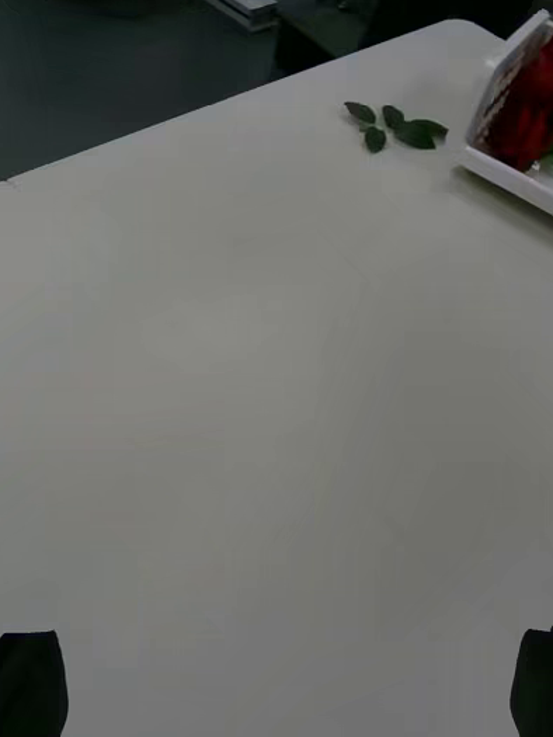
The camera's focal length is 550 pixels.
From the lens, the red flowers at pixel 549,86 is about 63.3 centimetres away.
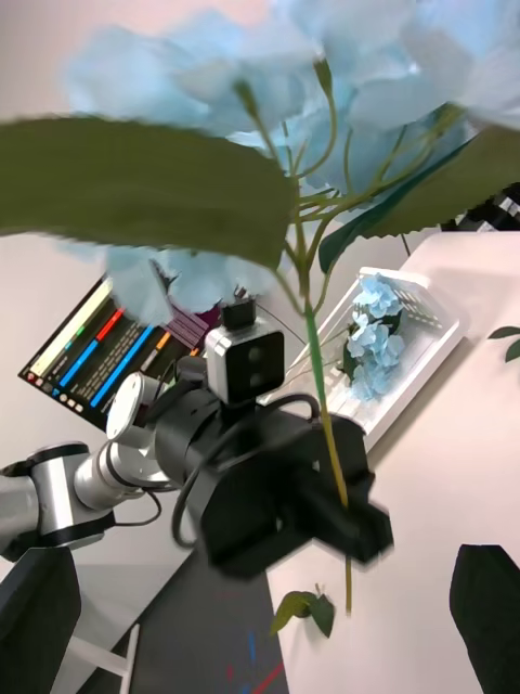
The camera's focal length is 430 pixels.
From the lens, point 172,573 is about 294.1 centimetres away.
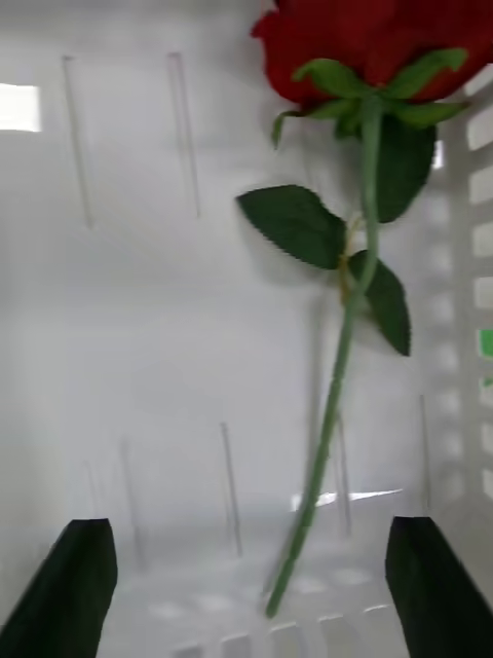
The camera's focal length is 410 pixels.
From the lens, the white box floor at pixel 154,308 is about 19.6 centimetres away.
